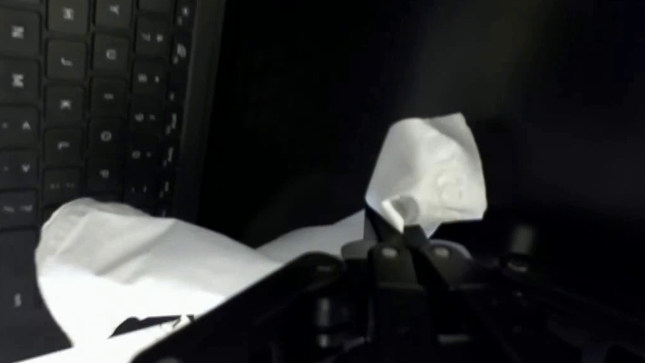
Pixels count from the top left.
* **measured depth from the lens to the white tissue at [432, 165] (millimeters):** 158
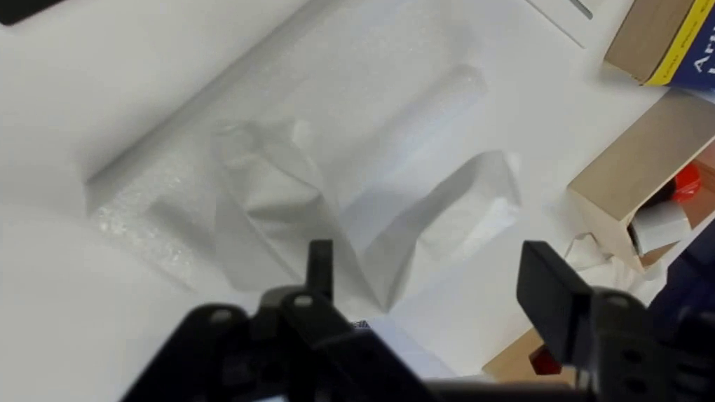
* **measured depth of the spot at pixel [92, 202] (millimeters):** 286
